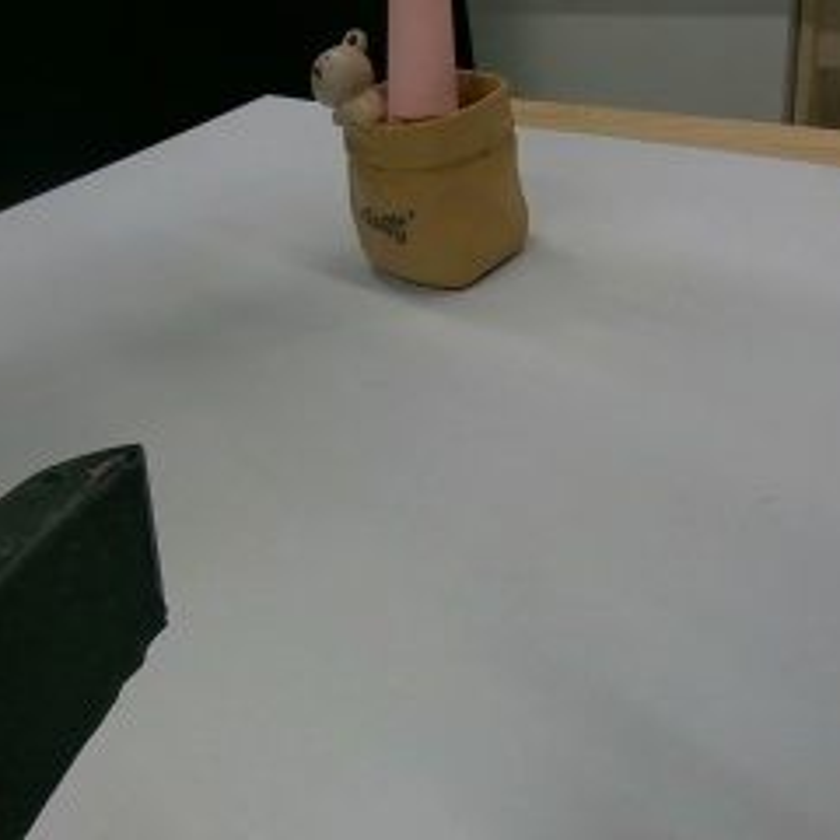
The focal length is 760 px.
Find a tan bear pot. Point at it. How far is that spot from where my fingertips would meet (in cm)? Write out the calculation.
Where the fingertips would meet: at (517, 463), depth ~ 11.2 cm
Tan bear pot: at (439, 215), depth ~ 32.6 cm
Forward = object depth - fingertip depth = 32.6 - 11.2 = 21.4 cm
Right of the fingertips ~ -1.7 cm
Down from the fingertips ~ -9.4 cm
Total distance = sqrt(forward**2 + right**2 + down**2) = sqrt(21.4**2 + (-1.7)**2 + (-9.4)**2) = 23.4 cm
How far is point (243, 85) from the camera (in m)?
1.206
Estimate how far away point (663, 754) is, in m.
0.167
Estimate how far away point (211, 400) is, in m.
0.315
